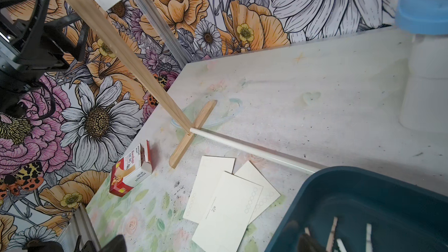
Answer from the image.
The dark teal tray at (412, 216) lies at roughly nineteen centimetres from the camera.
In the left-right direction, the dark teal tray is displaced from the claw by twenty-three centimetres right.
